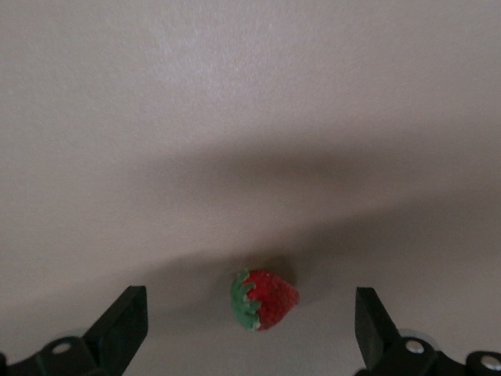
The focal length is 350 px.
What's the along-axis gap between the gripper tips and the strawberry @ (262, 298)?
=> Looks like 12 mm.
